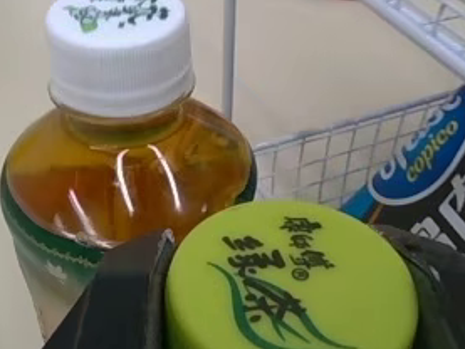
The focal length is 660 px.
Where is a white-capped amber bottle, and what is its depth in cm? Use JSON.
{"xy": [120, 158], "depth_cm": 14.1}
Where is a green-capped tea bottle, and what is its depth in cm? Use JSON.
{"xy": [289, 321], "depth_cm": 7.5}
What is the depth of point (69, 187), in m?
0.142
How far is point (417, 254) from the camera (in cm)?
8.6
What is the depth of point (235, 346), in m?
0.072
